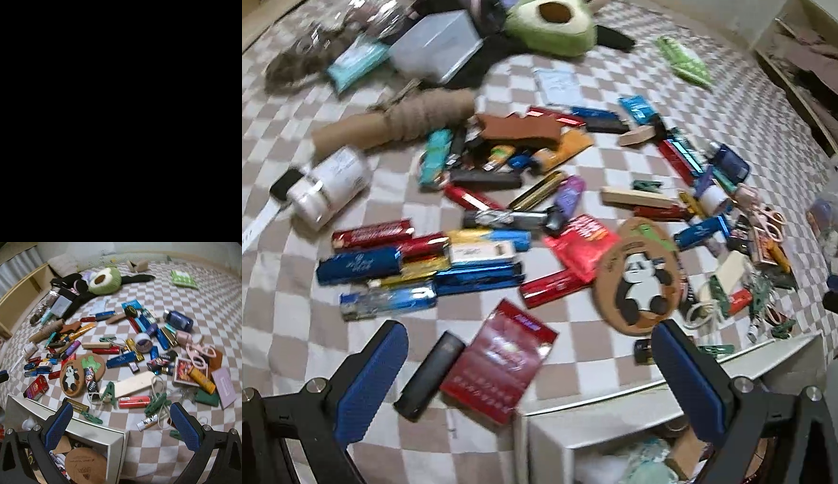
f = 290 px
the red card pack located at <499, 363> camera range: 8.0 inches
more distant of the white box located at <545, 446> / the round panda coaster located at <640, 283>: the round panda coaster
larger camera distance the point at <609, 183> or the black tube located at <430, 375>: the point at <609, 183>
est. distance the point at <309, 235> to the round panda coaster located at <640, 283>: 12.8 inches
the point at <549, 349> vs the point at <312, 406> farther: the point at <549, 349>
